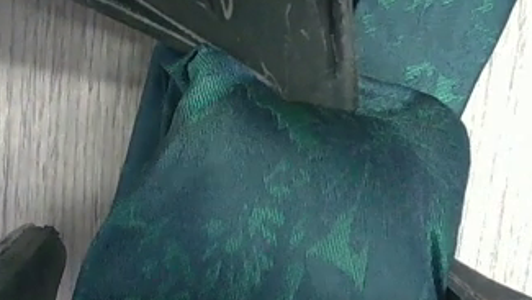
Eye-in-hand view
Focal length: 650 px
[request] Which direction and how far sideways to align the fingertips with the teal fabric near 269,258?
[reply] 0.9 centimeters right
